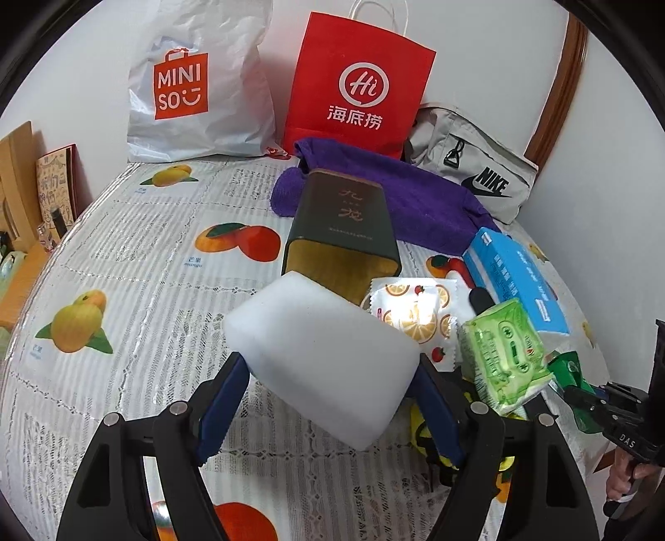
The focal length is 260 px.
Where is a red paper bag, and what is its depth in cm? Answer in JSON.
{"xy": [358, 83], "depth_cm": 32.0}
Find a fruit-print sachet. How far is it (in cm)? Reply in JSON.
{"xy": [416, 312], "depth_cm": 16.6}
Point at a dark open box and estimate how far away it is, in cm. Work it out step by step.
Position in the image: (341, 233)
Edges: (293, 222), (398, 254)
Apparent size = sqrt((398 - 293)**2 + (254 - 222)**2) = 110 px
Actual size ~ 7.6 cm
Distance = focal length * actual size / apparent size = 260 * 7.6 / 110 = 18.0 cm
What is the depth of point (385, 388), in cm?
9.2
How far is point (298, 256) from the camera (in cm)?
17.0
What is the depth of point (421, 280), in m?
0.170
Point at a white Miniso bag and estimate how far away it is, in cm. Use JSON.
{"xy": [195, 88], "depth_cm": 22.0}
